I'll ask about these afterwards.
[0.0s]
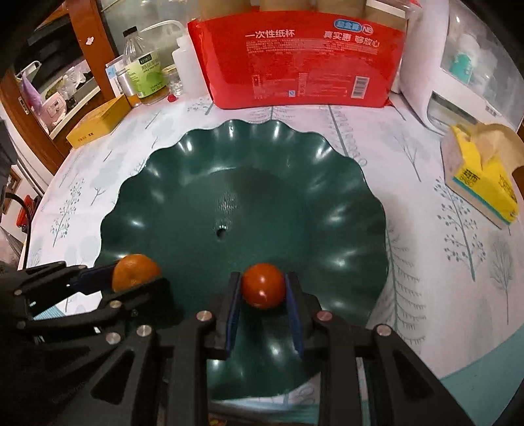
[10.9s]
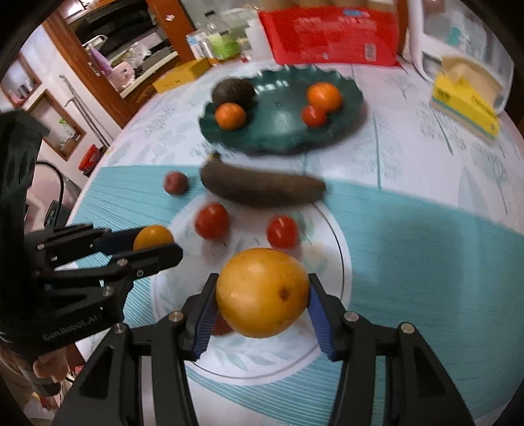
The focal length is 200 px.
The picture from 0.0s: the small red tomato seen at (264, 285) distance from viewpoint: 10.8 cm
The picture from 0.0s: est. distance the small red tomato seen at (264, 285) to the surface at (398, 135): 26.4 cm
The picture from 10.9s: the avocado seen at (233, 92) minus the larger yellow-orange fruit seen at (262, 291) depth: 15.0 cm
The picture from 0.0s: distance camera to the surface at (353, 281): 11.8 cm
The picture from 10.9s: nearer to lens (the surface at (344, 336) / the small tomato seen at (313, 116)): The surface at (344, 336)
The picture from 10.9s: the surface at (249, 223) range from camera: 19.2 cm
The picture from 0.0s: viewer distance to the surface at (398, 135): 20.8 cm
